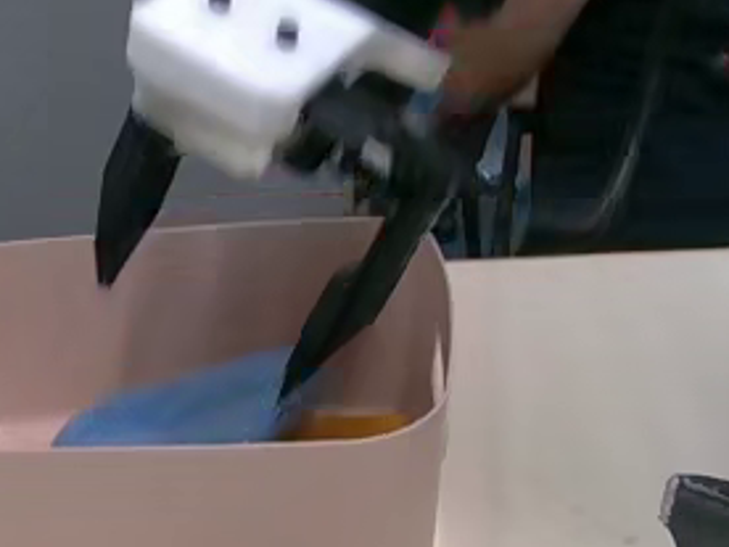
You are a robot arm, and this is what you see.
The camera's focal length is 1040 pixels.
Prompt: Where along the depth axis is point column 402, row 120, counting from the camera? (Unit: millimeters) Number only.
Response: 269

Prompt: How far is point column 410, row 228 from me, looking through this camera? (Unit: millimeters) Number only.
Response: 302

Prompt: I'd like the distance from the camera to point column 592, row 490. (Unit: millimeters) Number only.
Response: 421

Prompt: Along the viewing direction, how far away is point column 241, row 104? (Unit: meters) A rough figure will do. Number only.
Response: 0.24

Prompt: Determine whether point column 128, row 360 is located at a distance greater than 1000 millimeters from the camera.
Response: Nope.

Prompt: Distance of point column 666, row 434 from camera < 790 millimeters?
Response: Yep.

